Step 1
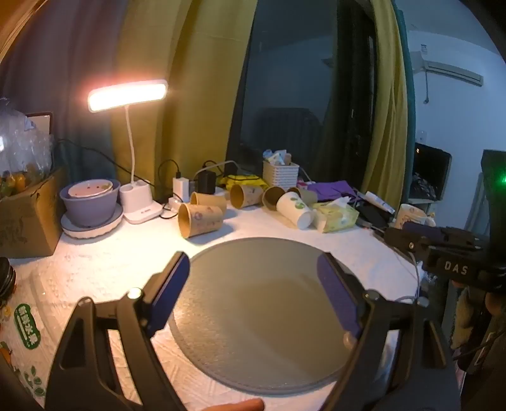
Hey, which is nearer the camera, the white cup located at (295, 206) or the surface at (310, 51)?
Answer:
The white cup located at (295, 206)
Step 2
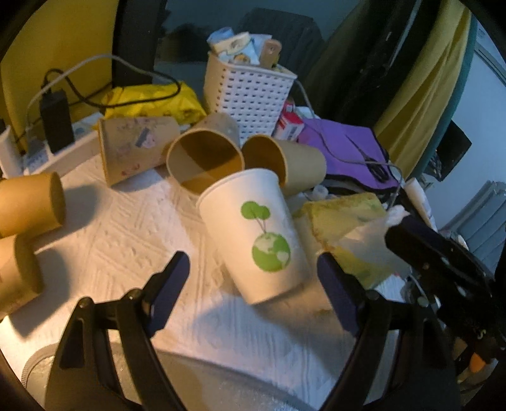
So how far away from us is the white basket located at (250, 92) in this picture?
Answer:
Approximately 0.203 m
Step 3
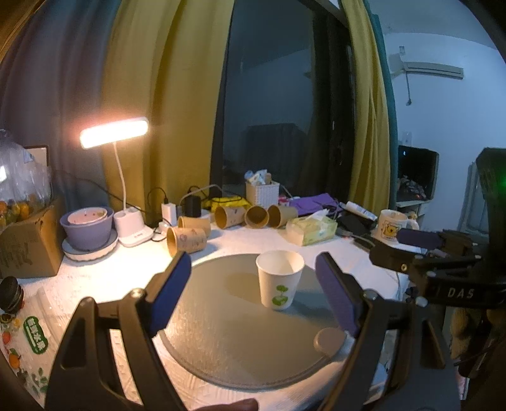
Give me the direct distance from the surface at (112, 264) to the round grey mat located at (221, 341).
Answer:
Approximately 0.309 m
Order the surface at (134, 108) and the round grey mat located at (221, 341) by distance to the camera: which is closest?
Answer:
The round grey mat located at (221, 341)
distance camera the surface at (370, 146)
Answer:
Approximately 1.005 m
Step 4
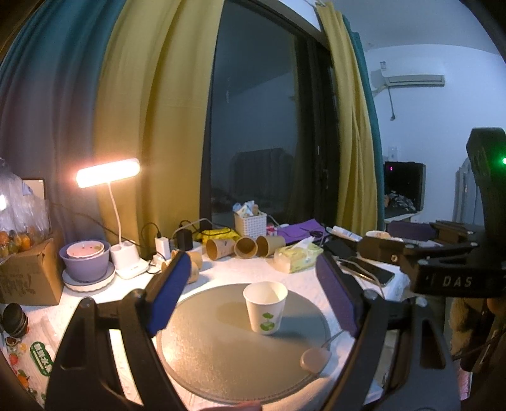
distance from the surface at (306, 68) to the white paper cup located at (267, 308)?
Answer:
Approximately 1.510 m
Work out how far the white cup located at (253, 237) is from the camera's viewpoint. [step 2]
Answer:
Approximately 0.118 m
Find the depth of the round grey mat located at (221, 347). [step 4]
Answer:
Approximately 0.252 m
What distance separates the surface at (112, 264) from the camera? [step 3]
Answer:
Approximately 0.345 m
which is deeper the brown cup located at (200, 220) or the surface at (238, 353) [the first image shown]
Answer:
The brown cup located at (200, 220)
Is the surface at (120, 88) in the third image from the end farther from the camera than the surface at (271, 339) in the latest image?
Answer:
No
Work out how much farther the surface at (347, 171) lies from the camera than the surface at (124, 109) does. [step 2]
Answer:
Approximately 0.097 m
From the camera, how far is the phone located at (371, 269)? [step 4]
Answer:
Approximately 0.450 m
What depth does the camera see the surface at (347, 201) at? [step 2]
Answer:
Approximately 0.189 m
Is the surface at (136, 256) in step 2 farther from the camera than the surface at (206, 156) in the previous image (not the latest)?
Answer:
No
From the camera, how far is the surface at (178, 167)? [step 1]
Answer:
Approximately 0.514 m
